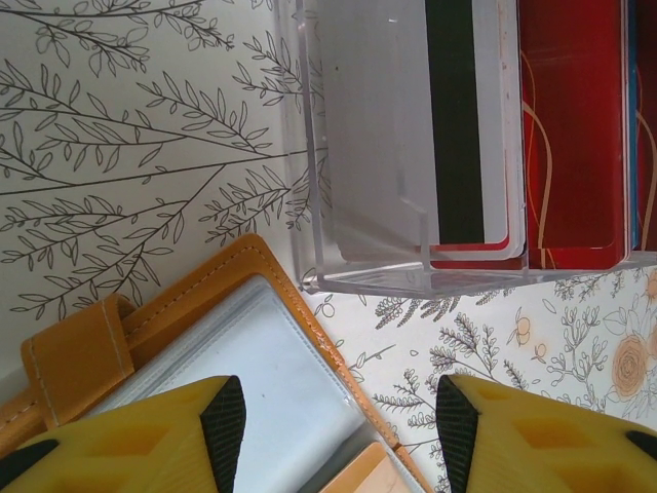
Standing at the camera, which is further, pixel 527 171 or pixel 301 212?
pixel 301 212

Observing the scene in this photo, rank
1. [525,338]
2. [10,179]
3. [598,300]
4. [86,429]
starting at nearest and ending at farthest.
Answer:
[86,429]
[10,179]
[525,338]
[598,300]

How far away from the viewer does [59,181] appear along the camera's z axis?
106 mm

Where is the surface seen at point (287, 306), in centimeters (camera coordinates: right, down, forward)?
(-1.4, 1.9, 13.0)

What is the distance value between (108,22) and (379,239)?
0.336 ft

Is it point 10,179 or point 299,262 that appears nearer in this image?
point 10,179

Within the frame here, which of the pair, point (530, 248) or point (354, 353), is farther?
point (354, 353)

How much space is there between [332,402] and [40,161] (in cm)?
11.1

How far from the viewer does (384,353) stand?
0.516 ft

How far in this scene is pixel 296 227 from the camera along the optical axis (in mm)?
138

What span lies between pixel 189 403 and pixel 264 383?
0.162 ft

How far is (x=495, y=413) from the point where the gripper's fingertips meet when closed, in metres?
0.036

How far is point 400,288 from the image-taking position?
0.515 feet

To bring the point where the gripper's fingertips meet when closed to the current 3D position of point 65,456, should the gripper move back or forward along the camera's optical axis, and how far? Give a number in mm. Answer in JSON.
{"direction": "back", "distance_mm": 34}

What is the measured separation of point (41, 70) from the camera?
4.06 inches

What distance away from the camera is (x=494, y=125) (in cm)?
11.2

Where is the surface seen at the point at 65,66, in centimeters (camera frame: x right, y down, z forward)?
(-7.1, -4.8, 10.5)

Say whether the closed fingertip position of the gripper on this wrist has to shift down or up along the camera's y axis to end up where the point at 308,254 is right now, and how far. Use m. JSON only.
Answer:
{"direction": "up", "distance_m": 0.032}

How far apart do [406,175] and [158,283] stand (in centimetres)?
8.3

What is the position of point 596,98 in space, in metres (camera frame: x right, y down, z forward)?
(0.072, -0.040, 0.107)

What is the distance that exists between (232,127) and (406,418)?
13.0cm

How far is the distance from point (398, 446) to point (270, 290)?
9.0 cm

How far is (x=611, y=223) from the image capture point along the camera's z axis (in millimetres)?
108

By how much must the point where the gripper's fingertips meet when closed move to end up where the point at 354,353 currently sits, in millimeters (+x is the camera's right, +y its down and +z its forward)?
(7, 6, 58)

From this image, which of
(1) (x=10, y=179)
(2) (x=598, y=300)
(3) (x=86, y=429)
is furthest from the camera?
(2) (x=598, y=300)

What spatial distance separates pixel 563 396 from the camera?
0.701 ft

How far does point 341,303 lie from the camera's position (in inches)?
5.81
